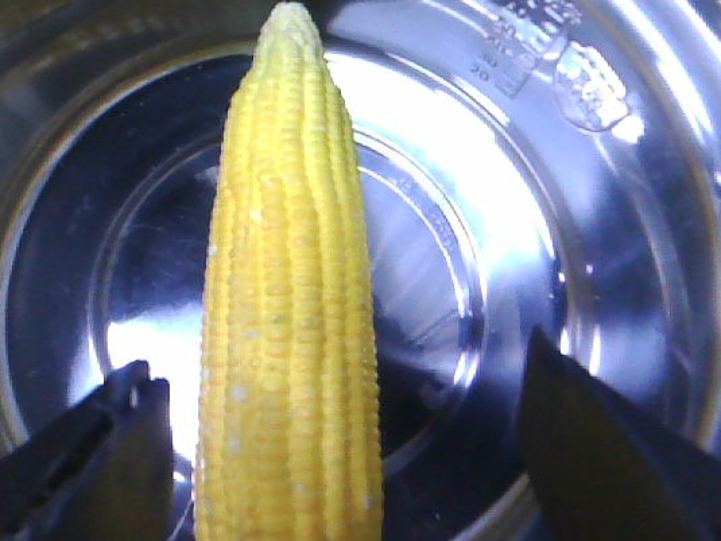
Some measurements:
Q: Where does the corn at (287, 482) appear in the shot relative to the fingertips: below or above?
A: below
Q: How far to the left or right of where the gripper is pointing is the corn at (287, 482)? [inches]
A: left by 0.5 inches
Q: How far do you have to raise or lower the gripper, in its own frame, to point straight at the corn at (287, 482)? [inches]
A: down by 1.6 inches
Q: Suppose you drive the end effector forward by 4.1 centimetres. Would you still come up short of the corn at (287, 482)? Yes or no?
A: no
